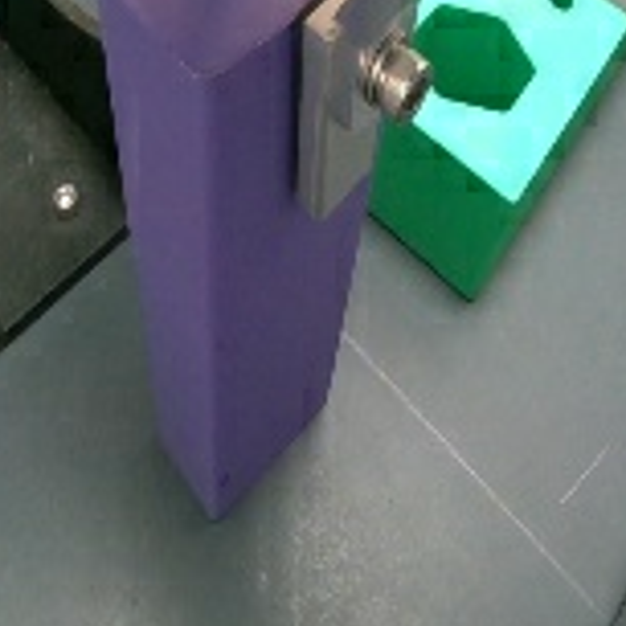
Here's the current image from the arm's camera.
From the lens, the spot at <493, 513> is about 0.240 meters away.
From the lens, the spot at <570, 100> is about 0.264 meters away.
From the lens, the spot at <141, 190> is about 0.153 meters away.
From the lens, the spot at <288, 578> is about 0.221 meters away.
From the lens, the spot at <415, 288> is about 0.278 meters away.
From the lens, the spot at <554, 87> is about 0.266 meters away.
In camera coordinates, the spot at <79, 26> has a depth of 0.237 meters.
